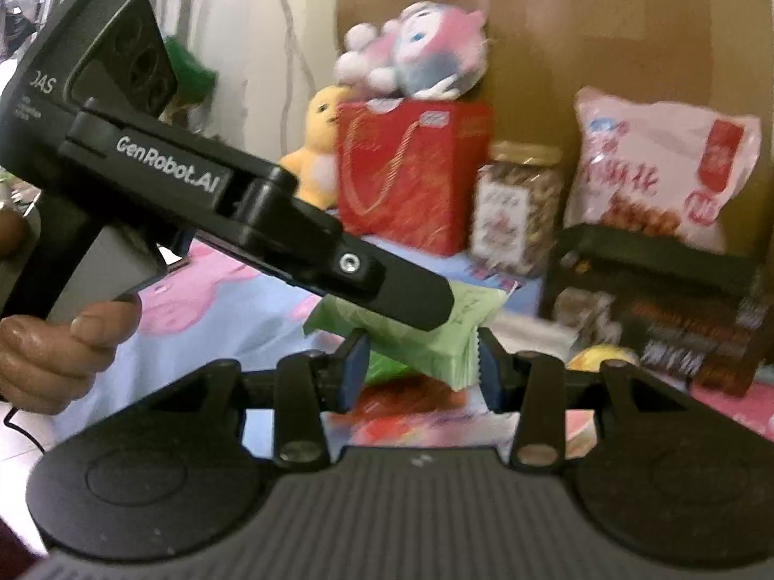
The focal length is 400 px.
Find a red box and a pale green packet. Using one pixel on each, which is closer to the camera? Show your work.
Red box: pixel (409, 160), depth: about 49.0 cm
Pale green packet: pixel (443, 353), depth: about 12.5 cm
Depths: 12.5 < 49.0
Answer: pale green packet
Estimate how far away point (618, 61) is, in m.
0.412
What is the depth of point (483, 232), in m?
0.458
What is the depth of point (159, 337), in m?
0.277
